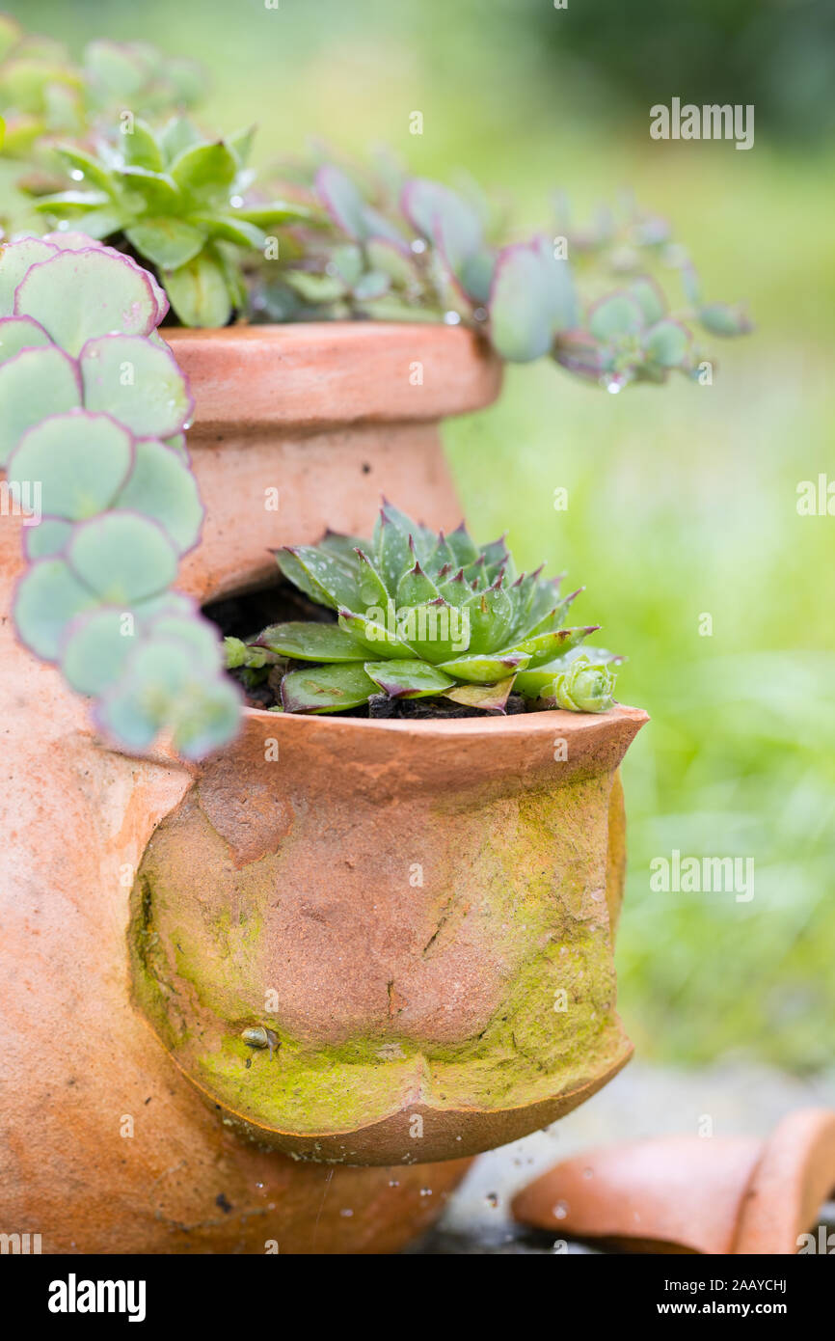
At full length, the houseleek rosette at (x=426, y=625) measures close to 3.6 inches.
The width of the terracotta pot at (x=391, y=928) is 4.2 inches.
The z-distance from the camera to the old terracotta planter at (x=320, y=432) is 19.2 inches.
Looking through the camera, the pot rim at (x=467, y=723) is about 16.4 inches away.
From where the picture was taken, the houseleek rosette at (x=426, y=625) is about 16.8 inches away.
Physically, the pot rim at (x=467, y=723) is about 3.6 inches in length.
